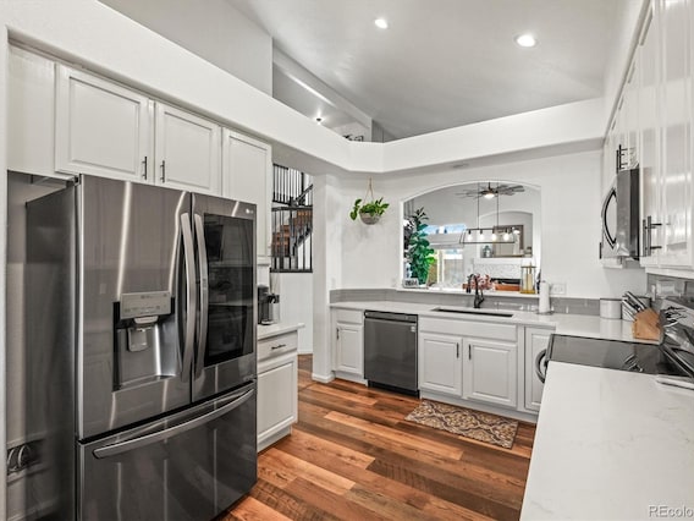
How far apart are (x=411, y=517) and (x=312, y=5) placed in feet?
12.1

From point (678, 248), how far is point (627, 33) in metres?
1.50

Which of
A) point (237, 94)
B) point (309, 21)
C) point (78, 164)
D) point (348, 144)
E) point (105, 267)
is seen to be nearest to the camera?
point (105, 267)

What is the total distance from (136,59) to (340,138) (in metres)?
2.26

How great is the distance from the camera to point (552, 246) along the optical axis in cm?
368

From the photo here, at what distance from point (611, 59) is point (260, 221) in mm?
2774

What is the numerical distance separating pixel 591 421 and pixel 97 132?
2.47 m

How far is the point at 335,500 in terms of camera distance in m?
2.19

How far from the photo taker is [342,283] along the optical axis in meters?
4.59

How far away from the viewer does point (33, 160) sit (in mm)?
1701

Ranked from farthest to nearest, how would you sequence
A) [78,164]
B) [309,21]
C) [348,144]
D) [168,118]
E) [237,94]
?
[348,144] > [309,21] > [237,94] > [168,118] > [78,164]

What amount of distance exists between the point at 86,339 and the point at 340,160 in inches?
121

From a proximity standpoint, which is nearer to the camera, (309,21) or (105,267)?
(105,267)

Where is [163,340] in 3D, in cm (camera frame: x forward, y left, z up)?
(173, 87, -38)

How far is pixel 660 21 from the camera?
54.3 inches

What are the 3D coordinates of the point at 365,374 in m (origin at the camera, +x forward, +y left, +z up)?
(4.12, -0.20, -1.26)

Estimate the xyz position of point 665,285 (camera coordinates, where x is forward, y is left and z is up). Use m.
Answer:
(2.47, -2.05, -0.16)

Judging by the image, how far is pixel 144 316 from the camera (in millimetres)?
1630

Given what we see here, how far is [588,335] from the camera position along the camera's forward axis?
8.28 ft

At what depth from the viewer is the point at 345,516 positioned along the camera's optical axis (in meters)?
2.06

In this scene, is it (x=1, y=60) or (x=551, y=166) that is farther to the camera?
(x=551, y=166)

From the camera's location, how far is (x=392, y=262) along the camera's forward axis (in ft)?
15.0

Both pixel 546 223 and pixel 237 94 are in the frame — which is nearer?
pixel 237 94
